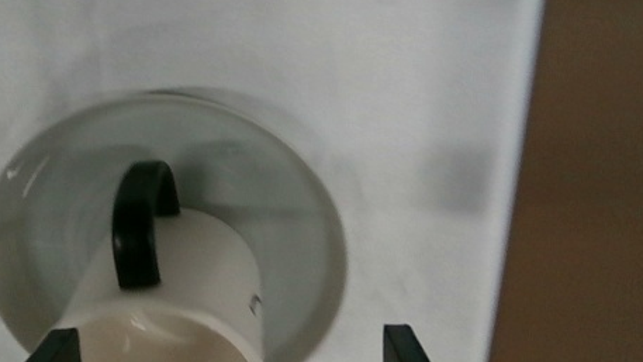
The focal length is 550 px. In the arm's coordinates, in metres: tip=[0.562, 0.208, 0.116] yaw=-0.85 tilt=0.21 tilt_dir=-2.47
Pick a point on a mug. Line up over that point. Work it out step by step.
Mug: at (187, 357)
Going straight down, the gripper lands at: (245, 193)
Gap right in the picture ≈ -0.029 m
Gap up in the picture ≈ -0.076 m
Picture right, in the arm's axes = (cos(yaw), sin(yaw)) = (cos(-0.85), sin(-0.85)) = (0.660, -0.751)
Picture up, in the arm's axes = (-sin(yaw), cos(yaw)) = (0.751, 0.660)
Move = gap right * picture right + gap up * picture up = -0.029 * (0.660, -0.751) + (-0.076) * (0.751, 0.660) = (-0.076, -0.028) m
Target = tip + move = (0.562, 0.208) + (-0.076, -0.028) = (0.486, 0.180) m
Distance to move = sqrt((-0.076)^2 + (-0.028)^2) = 0.081 m
Lined up to begin with (within 0.02 m)? 0.081 >= 0.02, so no
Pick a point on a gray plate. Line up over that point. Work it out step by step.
Gray plate: at (300, 224)
Going straight down, the gripper lands at: (245, 193)
Gap right in the picture ≈ 0.027 m
Gap up in the picture ≈ -0.017 m
Picture right, in the arm's axes = (cos(yaw), sin(yaw)) = (cos(-0.85), sin(-0.85)) = (0.660, -0.751)
Picture up, in the arm's axes = (-sin(yaw), cos(yaw)) = (0.751, 0.660)
Move = gap right * picture right + gap up * picture up = 0.027 * (0.660, -0.751) + (-0.017) * (0.751, 0.660) = (0.005, -0.031) m
Target = tip + move = (0.562, 0.208) + (0.005, -0.031) = (0.567, 0.177) m
Distance to move = sqrt(0.005^2 + (-0.031)^2) = 0.031 m
Lined up to begin with (within 0.02 m)? 0.031 >= 0.02, so no
